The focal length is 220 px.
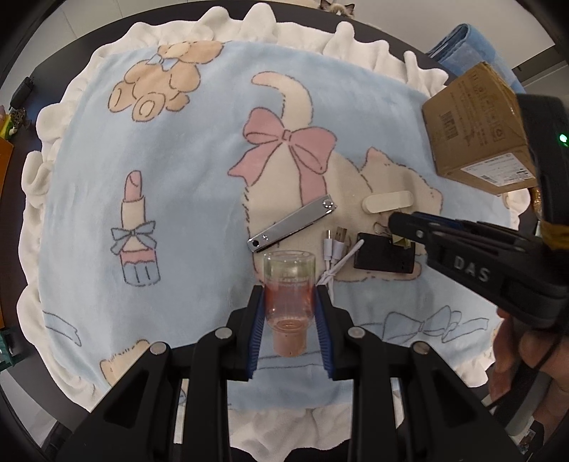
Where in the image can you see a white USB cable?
(334,248)

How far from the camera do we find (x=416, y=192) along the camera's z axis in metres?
0.211

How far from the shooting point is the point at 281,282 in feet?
0.375

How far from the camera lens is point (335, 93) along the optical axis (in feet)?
0.651

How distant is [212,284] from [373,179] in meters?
0.177

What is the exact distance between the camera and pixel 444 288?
212 mm

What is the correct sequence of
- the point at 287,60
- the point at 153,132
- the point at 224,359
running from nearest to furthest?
the point at 224,359
the point at 153,132
the point at 287,60

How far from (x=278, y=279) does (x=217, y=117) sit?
0.155 meters

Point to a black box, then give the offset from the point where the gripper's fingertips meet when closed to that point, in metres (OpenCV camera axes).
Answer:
(385, 252), offset (0.090, -0.018, 0.059)

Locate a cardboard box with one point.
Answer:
(477, 131)

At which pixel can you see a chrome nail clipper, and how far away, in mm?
(292, 223), 177 mm

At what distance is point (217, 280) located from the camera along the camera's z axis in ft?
0.540

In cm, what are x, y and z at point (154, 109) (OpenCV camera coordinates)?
(-13.2, -12.2, 15.7)

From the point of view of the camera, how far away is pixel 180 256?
0.522ft

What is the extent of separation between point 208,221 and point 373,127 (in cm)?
19.4

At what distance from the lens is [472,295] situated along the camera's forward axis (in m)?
0.225

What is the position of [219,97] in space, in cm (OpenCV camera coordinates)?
(-6.7, -13.2, 17.2)

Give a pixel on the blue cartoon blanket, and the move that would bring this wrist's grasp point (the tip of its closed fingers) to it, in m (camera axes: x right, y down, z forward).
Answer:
(185, 198), offset (-0.085, -0.064, 0.032)

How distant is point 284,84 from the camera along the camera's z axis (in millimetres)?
187

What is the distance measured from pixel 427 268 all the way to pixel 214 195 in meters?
0.231

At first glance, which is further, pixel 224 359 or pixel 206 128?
pixel 206 128

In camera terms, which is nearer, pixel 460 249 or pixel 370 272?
pixel 460 249
